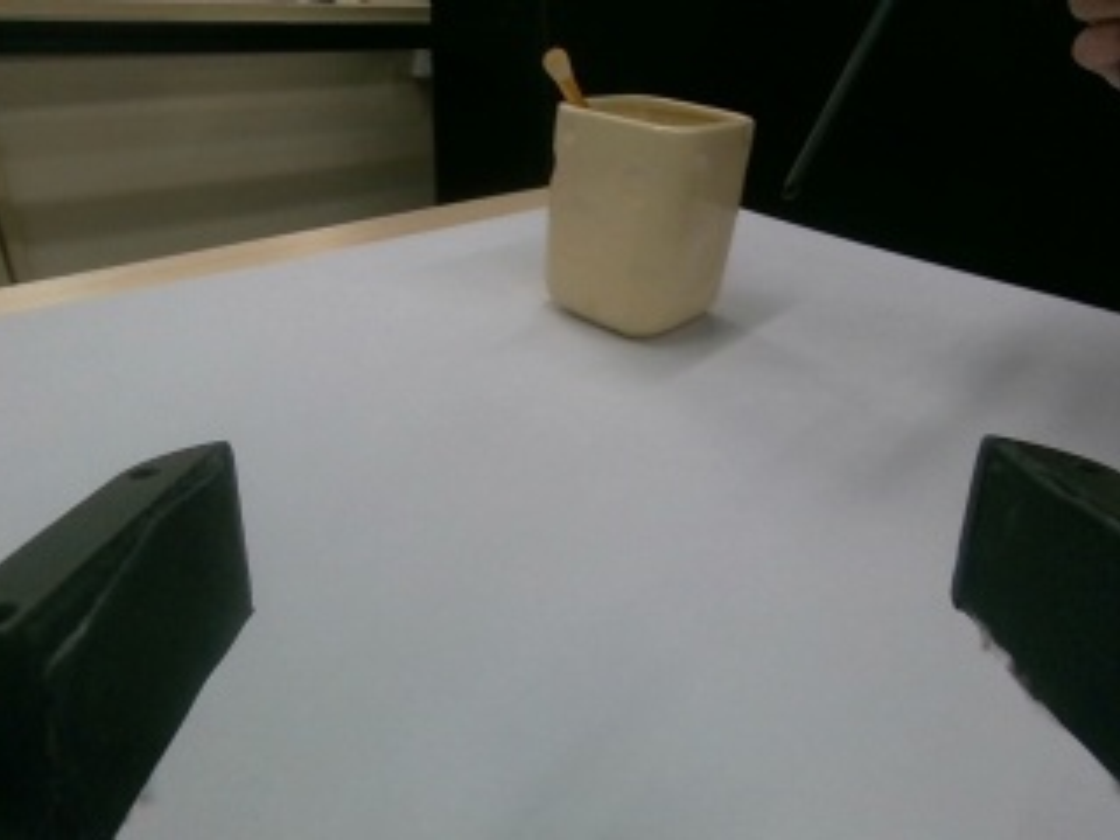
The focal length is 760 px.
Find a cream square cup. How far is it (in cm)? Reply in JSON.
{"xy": [652, 152], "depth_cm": 35.2}
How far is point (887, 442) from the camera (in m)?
0.334
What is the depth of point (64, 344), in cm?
35.6
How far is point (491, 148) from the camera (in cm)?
139.4
